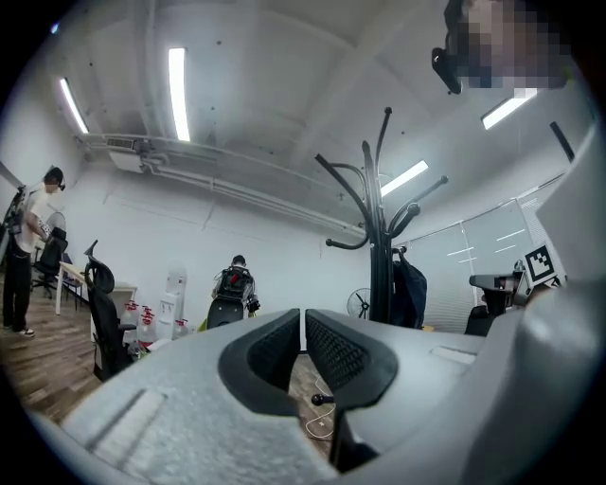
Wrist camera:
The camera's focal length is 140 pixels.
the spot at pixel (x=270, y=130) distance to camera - 7.4 ft
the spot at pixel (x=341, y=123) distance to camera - 6.7 ft
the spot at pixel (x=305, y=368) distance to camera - 6.1 ft
